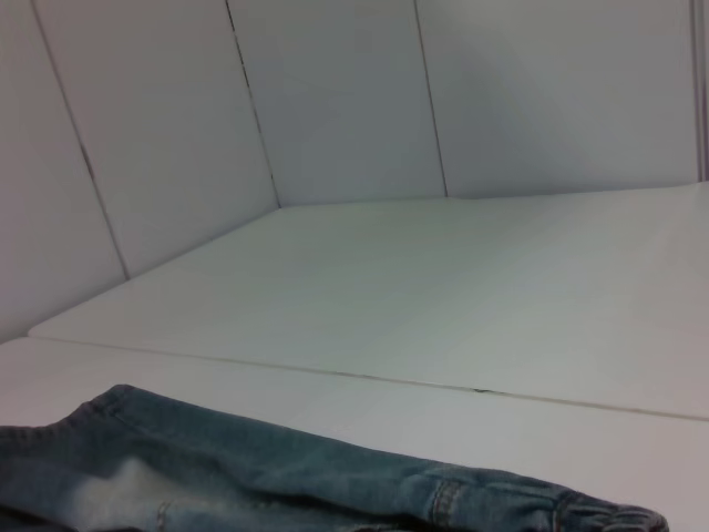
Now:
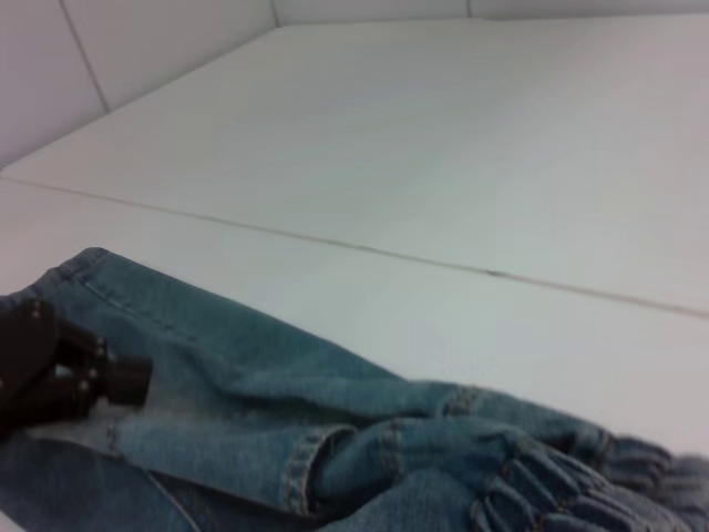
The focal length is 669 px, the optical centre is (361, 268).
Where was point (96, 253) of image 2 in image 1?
[124, 389]
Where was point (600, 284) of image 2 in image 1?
[567, 392]
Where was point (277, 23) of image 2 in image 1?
[279, 205]
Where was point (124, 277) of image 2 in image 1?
[152, 406]
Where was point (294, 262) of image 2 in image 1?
[302, 388]
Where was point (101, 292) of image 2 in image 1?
[130, 419]
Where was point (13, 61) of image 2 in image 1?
[50, 235]
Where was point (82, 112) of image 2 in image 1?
[105, 279]
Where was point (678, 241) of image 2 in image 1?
[629, 357]
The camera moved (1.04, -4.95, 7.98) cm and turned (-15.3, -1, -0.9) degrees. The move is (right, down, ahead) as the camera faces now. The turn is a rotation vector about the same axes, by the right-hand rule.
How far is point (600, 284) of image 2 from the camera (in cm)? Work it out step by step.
Match in image 1: (567, 392)
Lens distortion: small
Without the rotation = (567, 392) rotated by (15.3, 1, 0.9) degrees = (576, 215)
Parallax in y = 215 - 284 = -69 px
Pixels from centre = 215 - 268 = -53 px
Depth = (focal length * move down - pixels from centre * move ahead) / parallax = (669 * (-4.95) - (-53) * 7.98) / (-69) = (-3311.55 - (-422.94)) / (-69) = -2888.61 / (-69) = 41.9 cm
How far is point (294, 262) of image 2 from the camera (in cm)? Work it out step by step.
Match in image 1: (302, 388)
Lens distortion: small
Without the rotation = (302, 388) rotated by (15.3, 1, 0.9) degrees = (314, 207)
Parallax in y = 207 - 262 = -55 px
Pixels from centre = 207 - 268 = -61 px
Depth = (focal length * move down - pixels from centre * move ahead) / parallax = (669 * (-4.95) - (-61) * 7.98) / (-55) = (-3311.55 - (-486.78)) / (-55) = -2824.77 / (-55) = 51.4 cm
